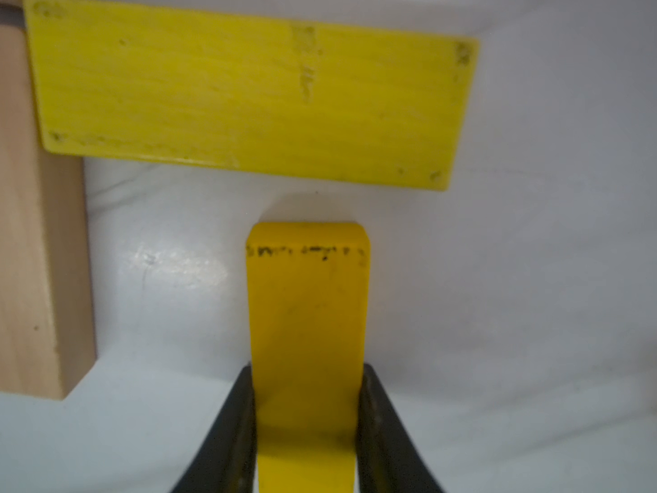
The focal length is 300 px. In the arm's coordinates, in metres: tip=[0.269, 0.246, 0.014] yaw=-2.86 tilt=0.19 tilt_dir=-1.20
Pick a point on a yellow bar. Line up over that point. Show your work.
Yellow bar: at (252, 90)
Where the gripper would land: (305, 386)
Offset right in the image ≈ -0.011 m
Offset up in the image ≈ 0.080 m
Image right, in the arm's axes = (cos(yaw), sin(yaw)) = (cos(-2.86), sin(-2.86)) = (-0.961, -0.278)
Image up, in the arm's axes = (-sin(yaw), cos(yaw)) = (0.278, -0.961)
Move = offset right * image right + offset up * image up = -0.011 * (-0.961, -0.278) + 0.080 * (0.278, -0.961) = (0.033, -0.074) m
New position = tip + move = (0.269, 0.246) + (0.033, -0.074) = (0.302, 0.172) m
Distance to move = sqrt(0.033^2 + (-0.074)^2) = 0.081 m
Lined up before the move (within 0.02 m)? 0.081 >= 0.02, so no
